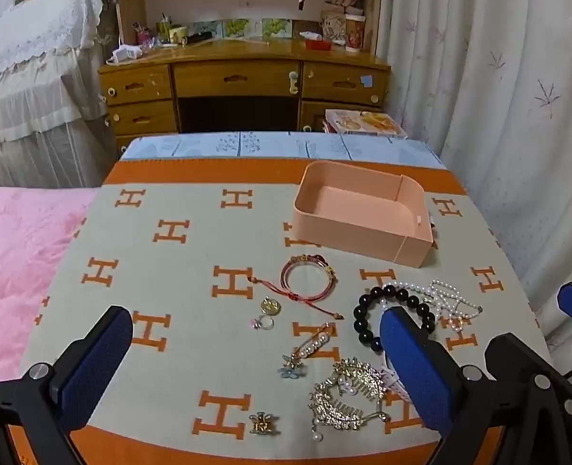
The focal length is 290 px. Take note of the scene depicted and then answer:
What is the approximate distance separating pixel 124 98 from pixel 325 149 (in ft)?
3.130

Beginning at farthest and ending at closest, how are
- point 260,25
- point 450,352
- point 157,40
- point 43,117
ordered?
point 260,25 > point 157,40 > point 43,117 > point 450,352

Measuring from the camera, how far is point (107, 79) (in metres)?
0.929

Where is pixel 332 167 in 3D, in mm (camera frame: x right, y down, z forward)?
(71, -97, 432)

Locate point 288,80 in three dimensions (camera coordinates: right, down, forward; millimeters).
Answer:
(20, -569, 1001)

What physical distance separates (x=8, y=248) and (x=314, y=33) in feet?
4.992

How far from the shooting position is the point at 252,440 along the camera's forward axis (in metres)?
0.207

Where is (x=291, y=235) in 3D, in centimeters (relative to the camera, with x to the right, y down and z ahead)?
(0.8, 0.3, 38.3)

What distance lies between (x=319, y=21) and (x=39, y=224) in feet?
4.939

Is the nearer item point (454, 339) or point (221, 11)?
point (454, 339)

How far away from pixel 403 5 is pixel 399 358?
3.931ft

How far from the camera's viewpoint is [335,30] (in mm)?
1155

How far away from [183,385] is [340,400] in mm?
147

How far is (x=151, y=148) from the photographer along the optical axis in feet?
1.748

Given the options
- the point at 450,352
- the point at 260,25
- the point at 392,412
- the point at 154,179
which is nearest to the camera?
the point at 392,412

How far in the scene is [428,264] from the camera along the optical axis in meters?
0.358

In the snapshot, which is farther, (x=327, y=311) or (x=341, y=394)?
(x=327, y=311)

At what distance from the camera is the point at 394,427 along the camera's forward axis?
0.710ft

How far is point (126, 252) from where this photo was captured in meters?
0.343

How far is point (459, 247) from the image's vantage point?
15.07 inches

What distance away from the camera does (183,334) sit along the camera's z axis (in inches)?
10.77

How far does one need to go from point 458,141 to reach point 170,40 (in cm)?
133.4

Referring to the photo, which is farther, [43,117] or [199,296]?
[43,117]
